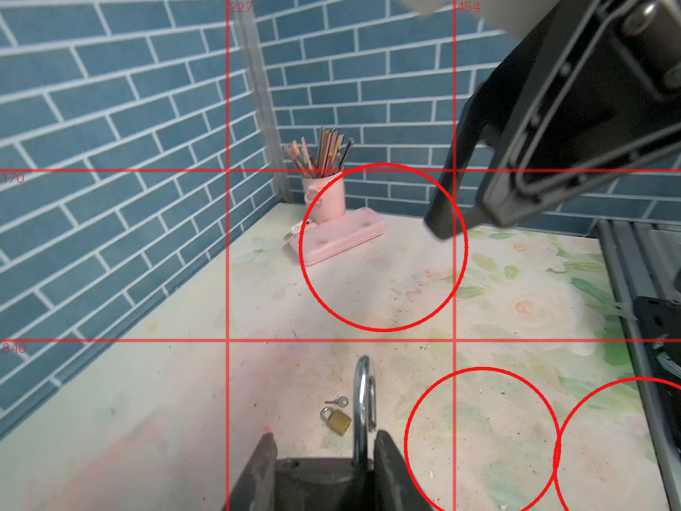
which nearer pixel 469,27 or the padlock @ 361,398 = the padlock @ 361,398
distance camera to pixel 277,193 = 85.8 centimetres
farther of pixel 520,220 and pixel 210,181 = pixel 210,181
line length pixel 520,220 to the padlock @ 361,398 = 8.3 centimetres
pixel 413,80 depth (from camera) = 59.3 centimetres
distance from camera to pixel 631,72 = 10.7 centimetres
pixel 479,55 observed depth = 53.4 centimetres
